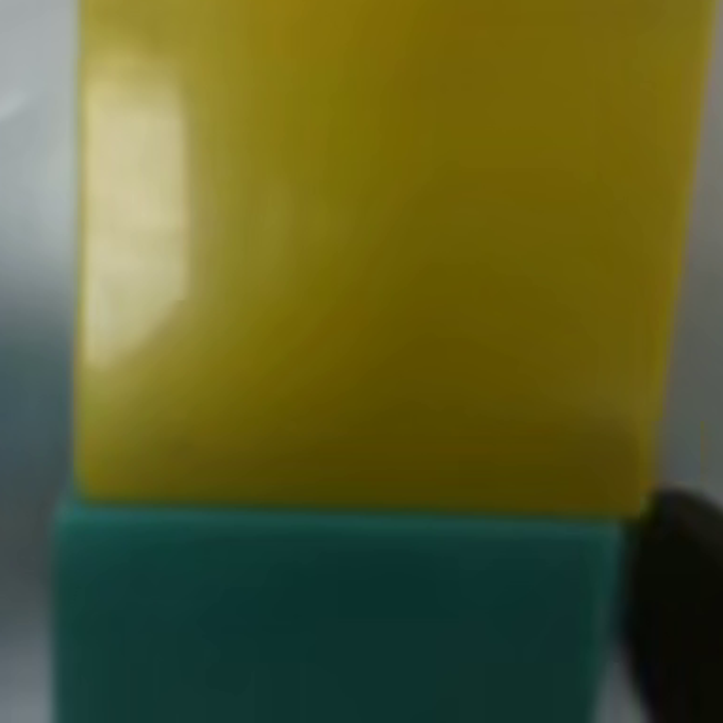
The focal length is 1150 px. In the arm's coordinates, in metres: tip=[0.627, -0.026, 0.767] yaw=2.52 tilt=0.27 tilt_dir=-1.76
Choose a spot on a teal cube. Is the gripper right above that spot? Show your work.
Teal cube: at (331, 610)
Spot straight below the gripper: (244, 557)
Error right in the picture ≈ 0.008 m
Error up in the picture ≈ 0.004 m
Picture right, in the arm's axes = (cos(yaw), sin(yaw)) = (cos(2.52), sin(2.52)) = (-0.813, 0.582)
Picture up, in the arm's axes = (-sin(yaw), cos(yaw)) = (-0.582, -0.813)
Move = error right × picture right + error up × picture up = 0.008 × (-0.813, 0.582) + 0.004 × (-0.582, -0.813) = (-0.009, 0.001) m
New position = tip + move = (0.627, -0.026) + (-0.009, 0.001) = (0.618, -0.025) m
Distance to move = √((-0.009)² + 0.001²) = 0.009 m
Lined up (within 0.02 m)? 0.009 < 0.02, so yes
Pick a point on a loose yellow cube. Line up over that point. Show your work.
Loose yellow cube: at (387, 214)
Spot straight below the gripper: (244, 557)
Error right in the picture ≈ 0.012 m
Error up in the picture ≈ 0.038 m
Picture right, in the arm's axes = (cos(yaw), sin(yaw)) = (cos(2.52), sin(2.52)) = (-0.813, 0.582)
Picture up, in the arm's axes = (-sin(yaw), cos(yaw)) = (-0.582, -0.813)
Move = error right × picture right + error up × picture up = 0.012 × (-0.813, 0.582) + 0.038 × (-0.582, -0.813) = (-0.032, -0.024) m
New position = tip + move = (0.627, -0.026) + (-0.032, -0.024) = (0.595, -0.050) m
Distance to move = √((-0.032)² + (-0.024)²) = 0.040 m
Lined up before the move (within 0.02 m)? 0.040 ≥ 0.02, so no
